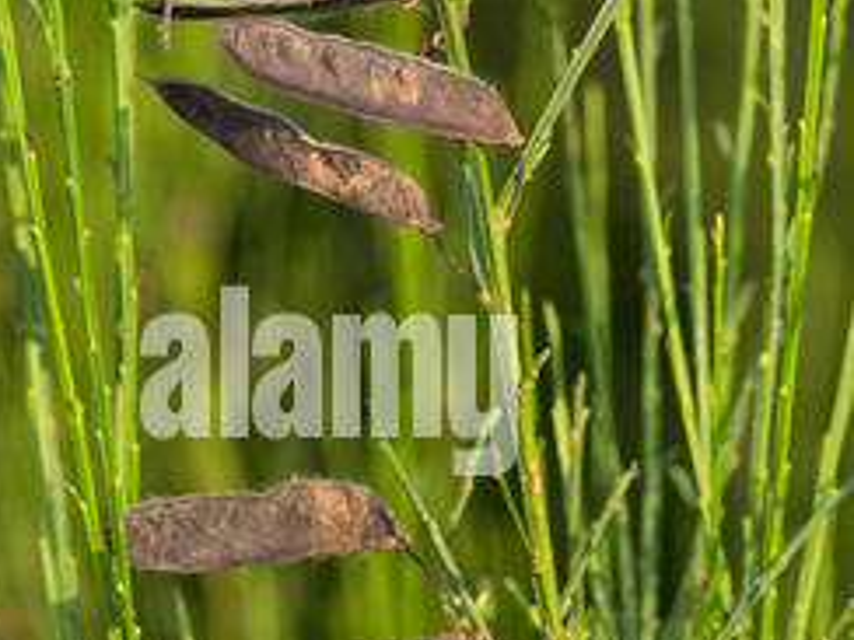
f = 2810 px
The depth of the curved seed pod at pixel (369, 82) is 36.8 centimeters.
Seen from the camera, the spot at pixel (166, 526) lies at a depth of 38.9 centimeters.
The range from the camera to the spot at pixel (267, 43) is 36.6 centimeters.
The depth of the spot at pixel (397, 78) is 36.8 centimeters.
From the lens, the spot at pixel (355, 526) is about 39.3 centimeters away.
